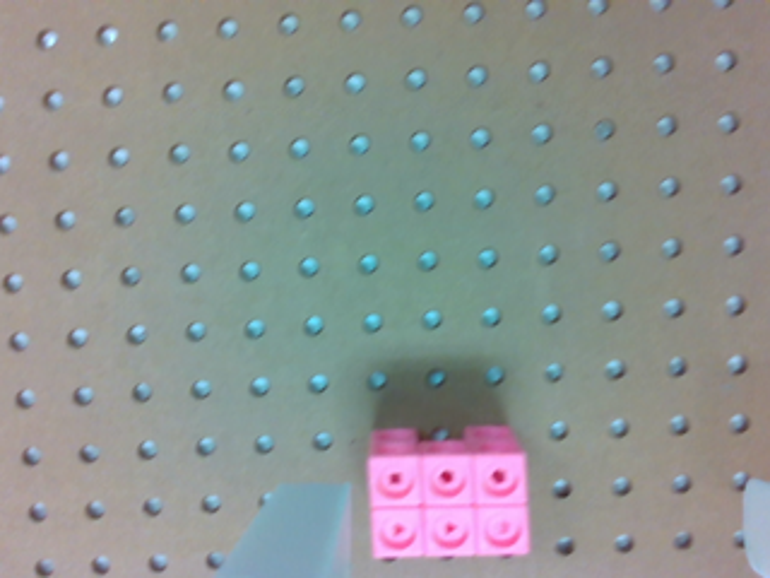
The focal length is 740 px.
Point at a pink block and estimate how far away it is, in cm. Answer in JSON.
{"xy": [501, 526], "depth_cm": 27.9}
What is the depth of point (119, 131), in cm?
31.0
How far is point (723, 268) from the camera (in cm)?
30.9
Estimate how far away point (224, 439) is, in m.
0.319
